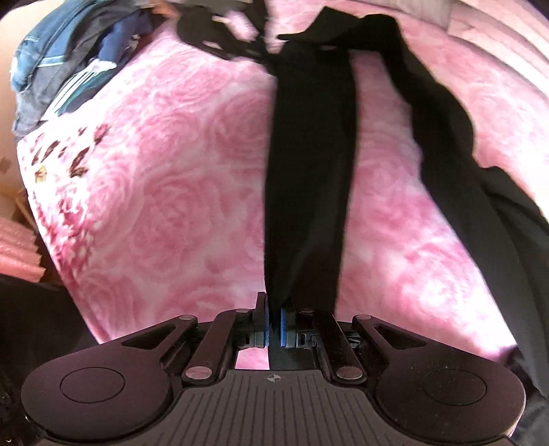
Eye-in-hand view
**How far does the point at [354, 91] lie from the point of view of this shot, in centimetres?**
approx. 28.2 cm

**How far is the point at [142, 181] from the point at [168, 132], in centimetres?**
approx. 8.2 cm

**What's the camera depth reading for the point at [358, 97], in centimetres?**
approx. 28.0 cm

